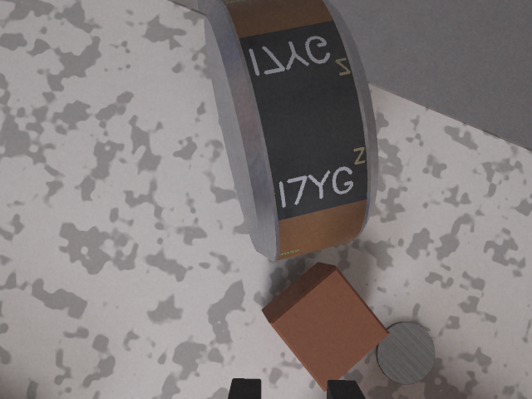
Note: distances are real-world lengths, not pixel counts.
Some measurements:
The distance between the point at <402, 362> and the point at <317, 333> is 0.055 m.
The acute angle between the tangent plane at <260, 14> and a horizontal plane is 32 degrees.
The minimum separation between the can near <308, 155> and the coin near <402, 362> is 0.055 m.
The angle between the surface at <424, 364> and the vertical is 90 degrees.
